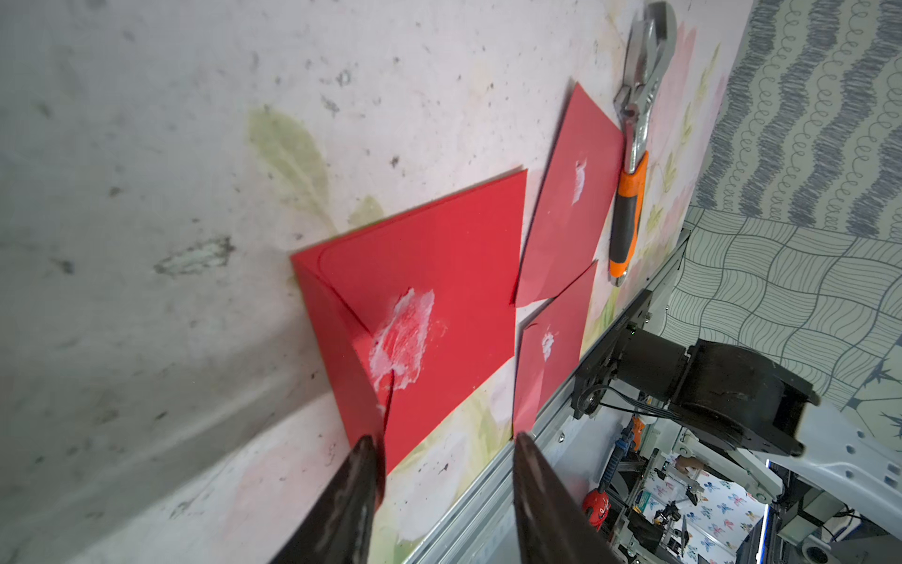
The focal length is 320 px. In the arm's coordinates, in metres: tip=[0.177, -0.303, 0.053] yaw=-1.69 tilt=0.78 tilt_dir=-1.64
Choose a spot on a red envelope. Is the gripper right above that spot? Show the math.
Red envelope: pixel (408, 286)
Going straight down, the gripper lands at: (370, 381)
Gap right in the picture ~ 0.020 m
Gap up in the picture ~ 0.031 m
Picture right, in the arm's axes = (cos(yaw), sin(yaw)) = (cos(-1.69), sin(-1.69)) = (-0.119, -0.993)
Picture up, in the arm's axes = (-sin(yaw), cos(yaw)) = (0.993, -0.119)
Move = gap right * picture right + gap up * picture up = 0.020 * (-0.119, -0.993) + 0.031 * (0.993, -0.119) = (0.028, -0.024) m
Goal = tip + move = (0.177, -0.303) + (0.028, -0.024) = (0.205, -0.327) m
Distance to move = sqrt(0.028**2 + (-0.024)**2) = 0.037 m
Lined up (within 0.02 m)? 0.037 >= 0.02, so no
